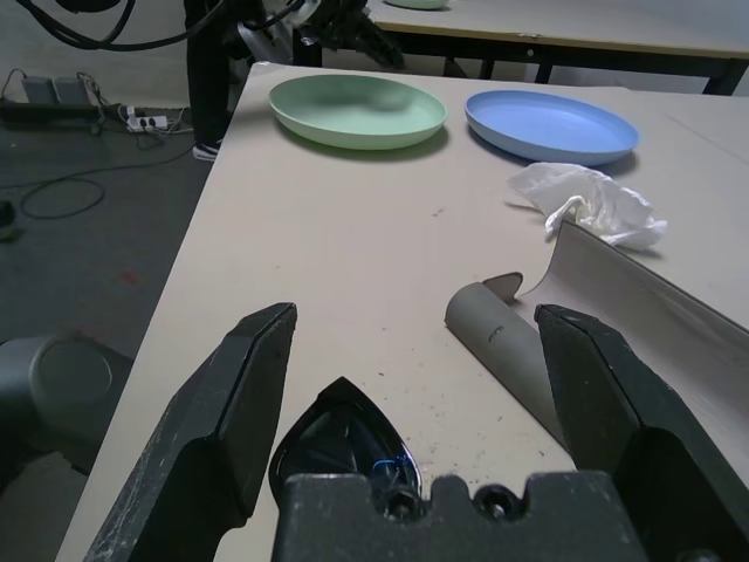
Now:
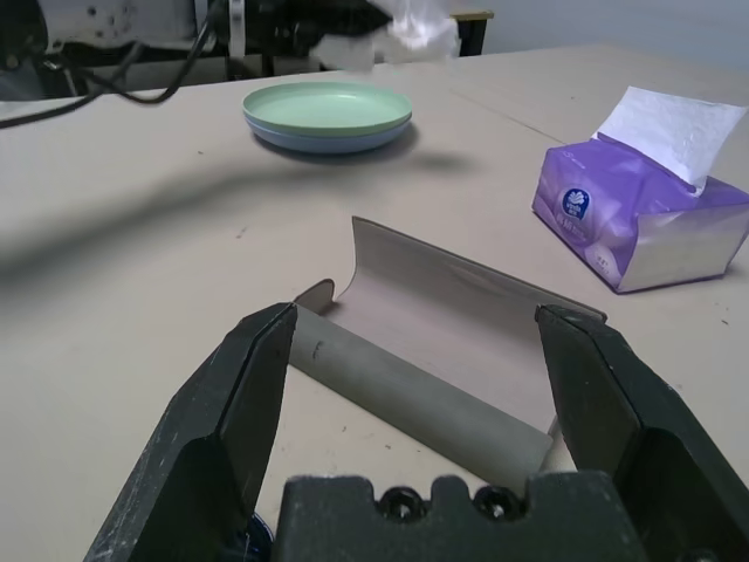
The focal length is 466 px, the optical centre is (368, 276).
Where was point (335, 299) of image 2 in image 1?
[519, 294]
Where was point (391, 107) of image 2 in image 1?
[616, 130]
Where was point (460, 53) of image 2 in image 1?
[704, 90]
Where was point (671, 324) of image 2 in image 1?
out of view
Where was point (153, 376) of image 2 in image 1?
[339, 310]
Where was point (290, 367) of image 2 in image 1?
[460, 343]
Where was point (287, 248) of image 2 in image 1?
[479, 237]
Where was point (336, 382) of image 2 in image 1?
[504, 370]
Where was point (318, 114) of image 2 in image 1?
[535, 123]
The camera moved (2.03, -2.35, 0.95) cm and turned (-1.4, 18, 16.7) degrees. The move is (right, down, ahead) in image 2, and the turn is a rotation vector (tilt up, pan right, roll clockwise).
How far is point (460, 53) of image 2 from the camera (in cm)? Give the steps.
Match in image 1: (704, 90)
Lens distortion: small
Corrected for the turn = (704, 90) rotated by (1.4, -18, -16.7) degrees = (465, 44)
Parallax in y = 44 - 53 = -9 px, too small to triangulate
Depth by eye: about 148.3 cm
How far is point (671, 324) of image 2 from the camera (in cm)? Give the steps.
Match in image 1: out of view, so can't triangulate
Depth by eye: about 30.3 cm
